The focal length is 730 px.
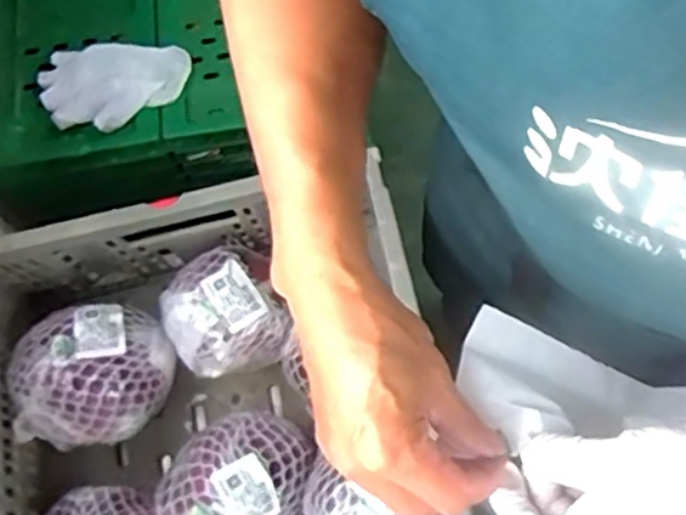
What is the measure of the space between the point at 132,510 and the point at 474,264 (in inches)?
14.31

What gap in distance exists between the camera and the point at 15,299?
2.538 feet

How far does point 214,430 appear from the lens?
688mm

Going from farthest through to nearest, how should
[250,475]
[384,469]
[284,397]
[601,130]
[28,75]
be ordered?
[28,75], [284,397], [250,475], [384,469], [601,130]

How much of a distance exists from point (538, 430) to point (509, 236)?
0.164 m

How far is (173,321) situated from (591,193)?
0.494 metres

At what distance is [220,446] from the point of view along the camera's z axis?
668 mm

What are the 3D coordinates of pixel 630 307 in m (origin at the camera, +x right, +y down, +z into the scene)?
(0.153, 0.026, 0.370)

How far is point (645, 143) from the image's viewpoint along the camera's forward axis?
0.242 metres

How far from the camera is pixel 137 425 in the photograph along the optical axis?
71.8cm

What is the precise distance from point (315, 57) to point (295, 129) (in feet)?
0.128

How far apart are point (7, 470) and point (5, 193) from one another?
0.338 meters

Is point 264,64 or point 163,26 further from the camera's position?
point 163,26

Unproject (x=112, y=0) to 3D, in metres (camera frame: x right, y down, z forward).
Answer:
(-0.272, -0.313, 0.901)

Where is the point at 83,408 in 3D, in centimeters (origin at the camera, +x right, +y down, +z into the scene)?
(-21.8, 12.7, 68.2)

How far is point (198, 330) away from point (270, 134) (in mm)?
338

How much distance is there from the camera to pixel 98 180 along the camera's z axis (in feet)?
2.973

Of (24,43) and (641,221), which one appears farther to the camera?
(24,43)

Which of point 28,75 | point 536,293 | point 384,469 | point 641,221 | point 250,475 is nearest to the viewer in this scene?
point 641,221

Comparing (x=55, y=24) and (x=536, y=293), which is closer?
(x=536, y=293)

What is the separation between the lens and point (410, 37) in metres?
0.293

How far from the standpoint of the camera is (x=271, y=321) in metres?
0.706

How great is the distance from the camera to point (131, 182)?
2.967 ft
